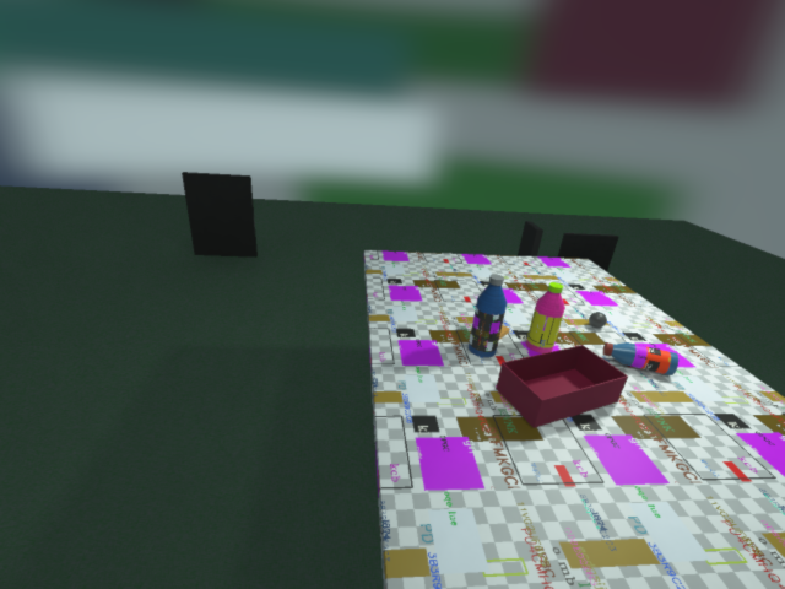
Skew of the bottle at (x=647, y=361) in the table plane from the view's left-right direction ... 20°
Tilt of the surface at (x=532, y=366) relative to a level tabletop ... 90°
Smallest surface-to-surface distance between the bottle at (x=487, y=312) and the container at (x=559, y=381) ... 9 cm
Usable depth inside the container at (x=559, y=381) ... 6 cm
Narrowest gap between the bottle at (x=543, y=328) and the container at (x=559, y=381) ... 7 cm
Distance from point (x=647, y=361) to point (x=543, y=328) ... 23 cm
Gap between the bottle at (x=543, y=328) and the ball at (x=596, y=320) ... 16 cm
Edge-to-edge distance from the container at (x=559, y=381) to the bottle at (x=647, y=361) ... 9 cm
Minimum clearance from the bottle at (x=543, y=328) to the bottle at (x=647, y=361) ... 11 cm
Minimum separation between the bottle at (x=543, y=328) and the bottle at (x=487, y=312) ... 8 cm
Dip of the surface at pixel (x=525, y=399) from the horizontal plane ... 90°
